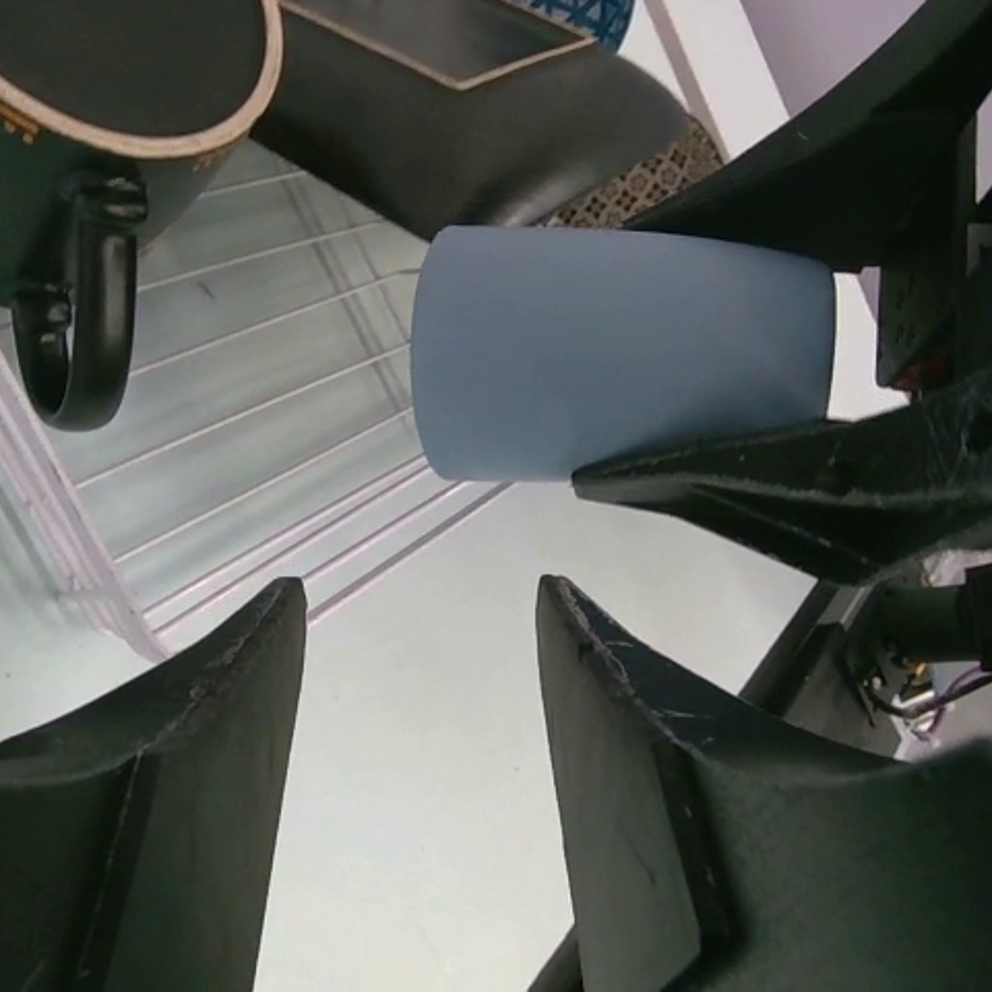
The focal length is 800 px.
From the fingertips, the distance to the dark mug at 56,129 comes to 14.8 cm.
